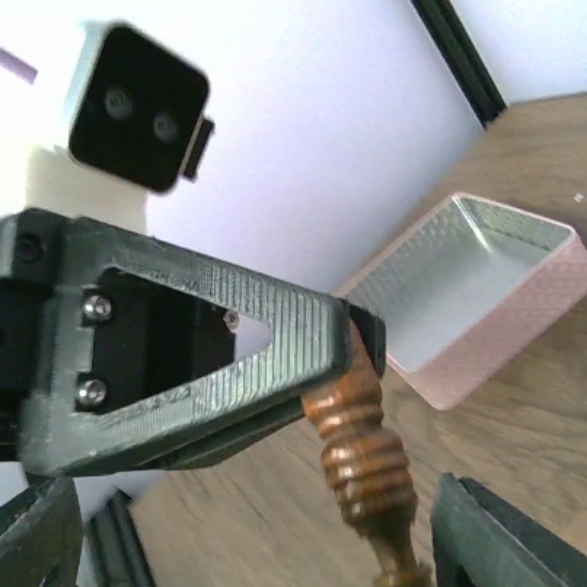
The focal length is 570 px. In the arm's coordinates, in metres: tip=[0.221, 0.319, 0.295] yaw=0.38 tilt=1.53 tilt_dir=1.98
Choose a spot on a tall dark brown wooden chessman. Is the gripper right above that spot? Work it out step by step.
Tall dark brown wooden chessman: at (363, 459)
Spot straight below the gripper: below the picture
Gap right in the picture ≈ 0.016 m
Gap up in the picture ≈ 0.015 m
Picture right, in the arm's axes = (cos(yaw), sin(yaw)) = (cos(0.38), sin(0.38)) = (0.929, 0.371)
Picture up, in the arm's axes = (-sin(yaw), cos(yaw)) = (-0.371, 0.929)
Move = gap right * picture right + gap up * picture up = 0.016 * (0.929, 0.371) + 0.015 * (-0.371, 0.929) = (0.009, 0.020) m
New position = tip + move = (0.221, 0.319) + (0.009, 0.020) = (0.230, 0.339) m
Distance to move = sqrt(0.009^2 + 0.020^2) = 0.022 m
Lined up (within 0.02 m)? 0.022 >= 0.02, so no
